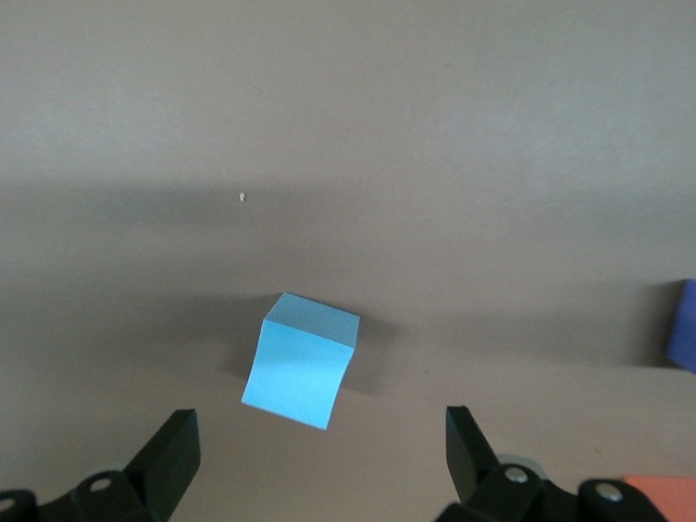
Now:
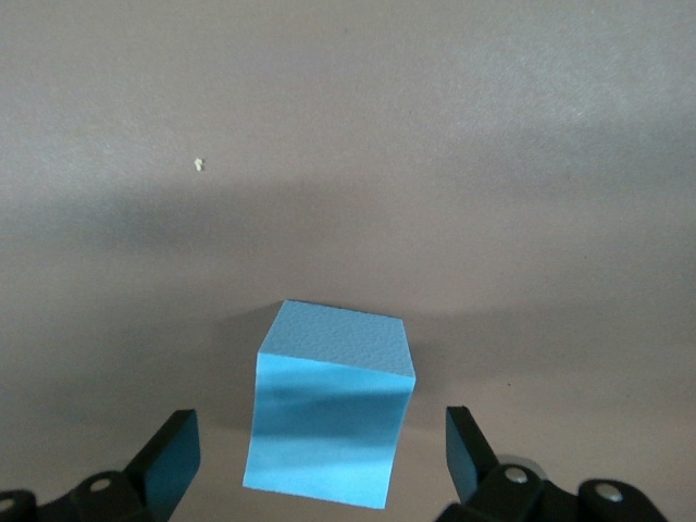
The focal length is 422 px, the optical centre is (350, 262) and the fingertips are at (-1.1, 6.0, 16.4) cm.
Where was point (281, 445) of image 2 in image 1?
[267, 378]
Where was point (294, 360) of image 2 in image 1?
[284, 327]
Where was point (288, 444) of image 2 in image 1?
[272, 378]
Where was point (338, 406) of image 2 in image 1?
[306, 359]
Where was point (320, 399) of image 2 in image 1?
[295, 353]
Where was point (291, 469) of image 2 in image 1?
[271, 395]
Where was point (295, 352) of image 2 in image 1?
[285, 323]
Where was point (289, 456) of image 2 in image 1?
[271, 386]
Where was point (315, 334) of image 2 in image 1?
[300, 315]
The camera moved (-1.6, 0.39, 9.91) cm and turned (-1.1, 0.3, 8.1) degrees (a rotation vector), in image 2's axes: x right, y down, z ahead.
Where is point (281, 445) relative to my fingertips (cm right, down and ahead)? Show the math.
In image 1: (267, 378)
Lens distortion: small
With the camera's turn undone = (267, 378) rotated by (1.1, -0.3, -8.1) degrees = (282, 380)
Parallax in y = 380 - 445 = -65 px
Pixels from centre = 380 - 262 = 118 px
Depth = (focal length * move down - pixels from centre * move ahead) / parallax = (422 * 0.39 - 118 * 9.91) / (-65) = (164.58 - 1169.38) / (-65) = -1004.8 / (-65) = 15.5 cm
Right of the camera = (x - centre x) * depth / focal length = (281 - 350) * 15.5 / 422 = -2.5 cm
Down from the camera = (y - centre y) * depth / focal length = (445 - 262) * 15.5 / 422 = 6.7 cm
Offset = (right, down, depth) - fingertips = (-2.5, 6.7, 15.5) - (-1.1, 6.0, 16.4) = (-1.4, 0.7, -0.9) cm
Between the fingers? yes
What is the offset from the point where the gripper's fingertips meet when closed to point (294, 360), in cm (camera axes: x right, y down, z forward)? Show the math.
In image 1: (284, 327)
Lens distortion: small
With the camera's turn undone = (284, 327) rotated by (1.1, -0.3, -8.1) degrees = (291, 328)
Parallax in y = 328 - 360 = -32 px
Pixels from centre = 328 - 262 = 66 px
Depth = (focal length * move down - pixels from centre * move ahead) / parallax = (422 * 0.39 - 66 * 9.91) / (-32) = (164.58 - 654.06) / (-32) = -489.48 / (-32) = 15.3 cm
Right of the camera = (x - centre x) * depth / focal length = (294 - 350) * 15.3 / 422 = -2.0 cm
Down from the camera = (y - centre y) * depth / focal length = (360 - 262) * 15.3 / 422 = 3.6 cm
Offset = (right, down, depth) - fingertips = (-2.0, 3.6, 15.3) - (-1.1, 6.0, 16.4) = (-0.9, -2.4, -1.1) cm
Between the fingers? no
